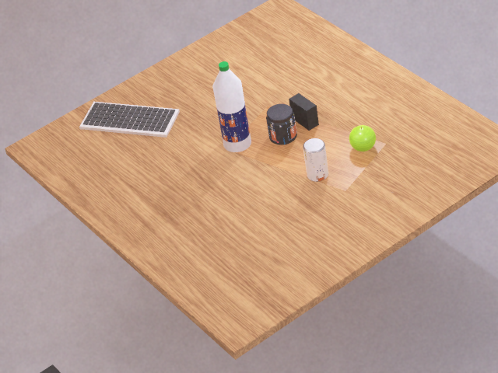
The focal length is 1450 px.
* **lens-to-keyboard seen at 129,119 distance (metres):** 4.7
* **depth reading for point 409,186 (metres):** 4.3
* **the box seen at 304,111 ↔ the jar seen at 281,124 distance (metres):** 0.1
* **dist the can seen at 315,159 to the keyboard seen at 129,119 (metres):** 0.7
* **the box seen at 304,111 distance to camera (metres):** 4.5
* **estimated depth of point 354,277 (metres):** 4.1
